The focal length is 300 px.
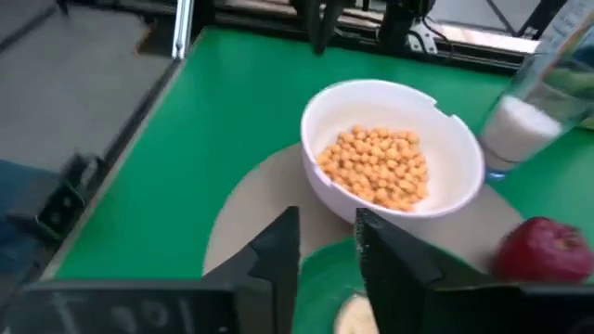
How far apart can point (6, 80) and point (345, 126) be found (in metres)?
2.39

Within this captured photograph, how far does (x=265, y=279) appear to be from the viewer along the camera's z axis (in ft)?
0.19

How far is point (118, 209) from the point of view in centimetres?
32.8

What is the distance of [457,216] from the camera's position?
364 mm

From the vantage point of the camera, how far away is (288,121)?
0.44m

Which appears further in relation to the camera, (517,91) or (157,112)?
(157,112)

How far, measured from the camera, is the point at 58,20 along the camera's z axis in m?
2.31

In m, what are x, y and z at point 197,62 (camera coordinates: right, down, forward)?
(-0.177, -0.183, 0.514)

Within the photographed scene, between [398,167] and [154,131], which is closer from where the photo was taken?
[398,167]

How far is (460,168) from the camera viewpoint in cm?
31.6

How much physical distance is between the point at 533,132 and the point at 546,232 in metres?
0.12

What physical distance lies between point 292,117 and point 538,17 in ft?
8.65

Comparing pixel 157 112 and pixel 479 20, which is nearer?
pixel 157 112

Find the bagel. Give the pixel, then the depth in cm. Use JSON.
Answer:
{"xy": [353, 318], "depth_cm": 25.4}

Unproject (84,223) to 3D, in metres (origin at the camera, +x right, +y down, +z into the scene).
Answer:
(-0.227, 0.057, 0.313)

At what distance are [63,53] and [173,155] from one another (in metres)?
2.34

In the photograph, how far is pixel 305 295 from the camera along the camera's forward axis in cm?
27.2

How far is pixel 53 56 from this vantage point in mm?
2007
